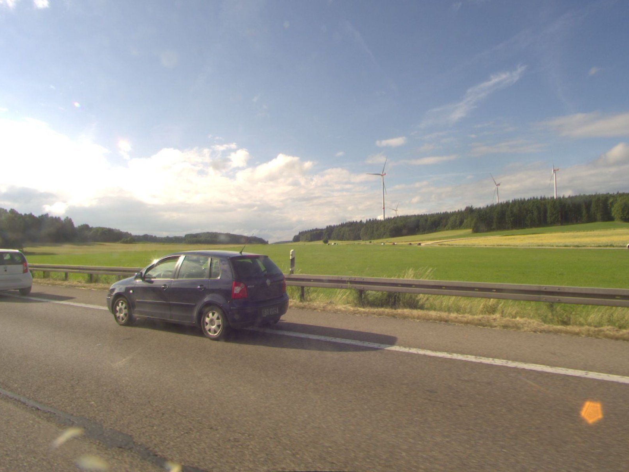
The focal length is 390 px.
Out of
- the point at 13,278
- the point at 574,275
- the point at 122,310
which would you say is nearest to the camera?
the point at 122,310

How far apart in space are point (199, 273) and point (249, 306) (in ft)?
4.91

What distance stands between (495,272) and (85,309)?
41.5 m

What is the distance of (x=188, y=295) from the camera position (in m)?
6.54

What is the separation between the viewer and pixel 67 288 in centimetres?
1410

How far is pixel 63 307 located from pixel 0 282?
3.69m

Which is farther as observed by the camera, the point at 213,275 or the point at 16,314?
the point at 16,314

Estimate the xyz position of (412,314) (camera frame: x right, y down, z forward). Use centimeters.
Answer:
(210, 161, 820)

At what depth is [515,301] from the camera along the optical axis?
759 centimetres

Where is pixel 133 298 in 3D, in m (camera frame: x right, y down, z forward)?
(-3.45, 1.15, 7.31)

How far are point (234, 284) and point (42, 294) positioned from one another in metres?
10.1

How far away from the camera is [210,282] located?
6338 mm

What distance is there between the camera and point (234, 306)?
610cm

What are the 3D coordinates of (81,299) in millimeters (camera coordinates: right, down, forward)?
(-6860, 1780, 11297)

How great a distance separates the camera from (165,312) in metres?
6.82

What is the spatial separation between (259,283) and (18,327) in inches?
192

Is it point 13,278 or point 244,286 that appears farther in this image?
point 13,278

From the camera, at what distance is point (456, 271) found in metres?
44.9

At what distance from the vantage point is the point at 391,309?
29.9 feet

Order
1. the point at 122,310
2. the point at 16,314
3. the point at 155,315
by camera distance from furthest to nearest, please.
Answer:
the point at 16,314, the point at 122,310, the point at 155,315

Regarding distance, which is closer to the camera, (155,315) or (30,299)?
(155,315)

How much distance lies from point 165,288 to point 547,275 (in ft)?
131

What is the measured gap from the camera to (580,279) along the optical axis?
110ft
